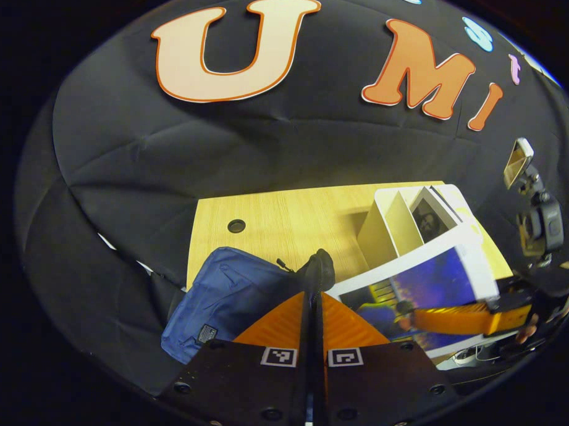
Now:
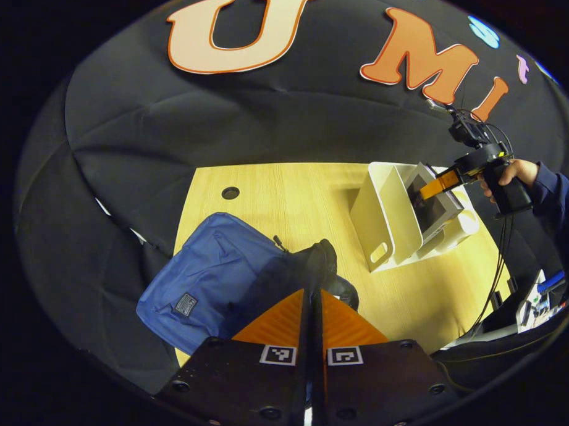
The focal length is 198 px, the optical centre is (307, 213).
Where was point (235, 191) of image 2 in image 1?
[241, 223]
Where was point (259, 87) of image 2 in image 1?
[259, 116]
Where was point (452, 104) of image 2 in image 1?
[450, 117]
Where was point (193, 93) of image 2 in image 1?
[189, 123]
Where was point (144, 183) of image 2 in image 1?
[146, 216]
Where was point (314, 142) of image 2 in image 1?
[317, 169]
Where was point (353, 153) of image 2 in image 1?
[355, 177]
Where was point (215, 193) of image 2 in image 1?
[221, 227]
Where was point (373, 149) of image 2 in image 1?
[374, 171]
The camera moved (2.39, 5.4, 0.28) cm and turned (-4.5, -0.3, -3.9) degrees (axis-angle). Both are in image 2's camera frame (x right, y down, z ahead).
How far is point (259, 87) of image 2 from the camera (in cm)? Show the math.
In image 1: (259, 116)
Lens distortion: too large to triangulate
Estimated depth ≈ 38.2 cm
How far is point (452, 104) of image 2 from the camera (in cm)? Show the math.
In image 1: (450, 117)
Lens distortion: too large to triangulate
Estimated depth ≈ 43.7 cm
